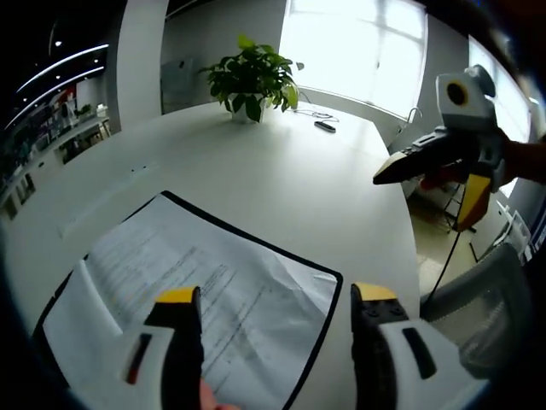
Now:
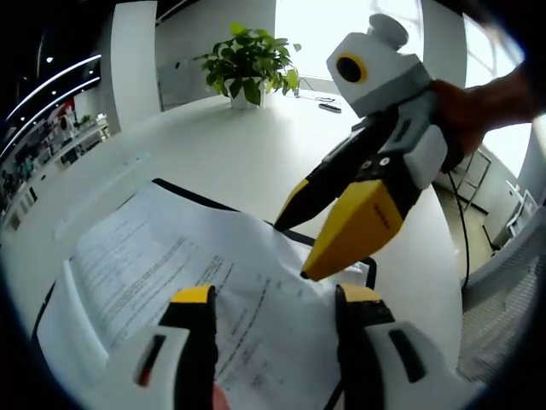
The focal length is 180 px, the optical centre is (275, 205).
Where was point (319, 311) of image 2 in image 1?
[296, 308]
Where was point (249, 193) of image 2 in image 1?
[247, 213]
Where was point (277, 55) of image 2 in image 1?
[280, 73]
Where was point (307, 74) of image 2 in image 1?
[306, 86]
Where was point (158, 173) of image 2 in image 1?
[166, 185]
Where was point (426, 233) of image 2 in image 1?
[395, 254]
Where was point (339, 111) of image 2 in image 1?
[334, 131]
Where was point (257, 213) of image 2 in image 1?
[253, 231]
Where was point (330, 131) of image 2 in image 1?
[322, 151]
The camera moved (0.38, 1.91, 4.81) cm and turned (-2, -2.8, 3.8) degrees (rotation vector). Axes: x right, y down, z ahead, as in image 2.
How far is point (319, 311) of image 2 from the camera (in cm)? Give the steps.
In image 1: (296, 308)
Lens distortion: too large to triangulate
Depth ≈ 10.4 cm
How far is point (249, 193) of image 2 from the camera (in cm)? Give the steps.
In image 1: (247, 213)
Lens distortion: small
Corrected for the turn = (247, 213) rotated by (2, 2.8, -3.8) degrees = (256, 208)
Shift in y = 208 − 193 = 15 px
Pixels from centre = 208 − 205 = 3 px
Depth = (focal length × move down − pixels from centre × move ahead) ÷ shift = (180 × 1.91 − 3 × 4.81) ÷ 15 = (343.8 − 14.43) ÷ 15 = 329.37 ÷ 15 = 22.0 cm
